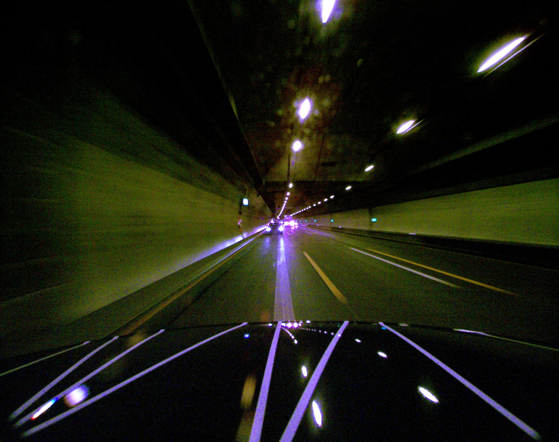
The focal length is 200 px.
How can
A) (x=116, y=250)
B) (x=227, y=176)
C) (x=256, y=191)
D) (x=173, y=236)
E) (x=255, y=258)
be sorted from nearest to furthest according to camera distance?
(x=116, y=250)
(x=173, y=236)
(x=255, y=258)
(x=227, y=176)
(x=256, y=191)

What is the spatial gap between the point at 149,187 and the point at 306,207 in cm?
5152

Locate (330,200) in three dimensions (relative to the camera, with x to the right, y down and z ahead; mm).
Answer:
(8773, -4018, 34793)

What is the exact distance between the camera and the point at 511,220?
408 inches

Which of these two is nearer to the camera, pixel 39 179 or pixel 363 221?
pixel 39 179

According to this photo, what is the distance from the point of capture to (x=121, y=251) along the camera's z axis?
437 centimetres

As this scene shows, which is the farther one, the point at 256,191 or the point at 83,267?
the point at 256,191

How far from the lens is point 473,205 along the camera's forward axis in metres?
12.3

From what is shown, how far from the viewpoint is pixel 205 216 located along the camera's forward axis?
9382 millimetres

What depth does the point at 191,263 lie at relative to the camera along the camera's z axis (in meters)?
7.18

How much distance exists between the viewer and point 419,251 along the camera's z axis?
9150mm

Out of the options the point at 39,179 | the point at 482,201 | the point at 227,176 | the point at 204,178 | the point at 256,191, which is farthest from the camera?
the point at 256,191

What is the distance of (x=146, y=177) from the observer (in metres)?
5.15

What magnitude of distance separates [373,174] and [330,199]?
583 inches

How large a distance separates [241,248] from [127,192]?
806cm

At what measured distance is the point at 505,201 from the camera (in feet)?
34.6

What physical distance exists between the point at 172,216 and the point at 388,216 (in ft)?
72.4

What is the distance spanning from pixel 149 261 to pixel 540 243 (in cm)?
1589

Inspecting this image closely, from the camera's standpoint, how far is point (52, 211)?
311 cm

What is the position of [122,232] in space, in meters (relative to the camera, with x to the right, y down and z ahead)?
(-3.61, 0.21, 4.47)

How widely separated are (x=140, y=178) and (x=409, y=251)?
10.8 meters

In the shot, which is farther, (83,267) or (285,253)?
(285,253)

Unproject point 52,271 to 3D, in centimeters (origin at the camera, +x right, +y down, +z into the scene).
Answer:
(-353, 74, 305)
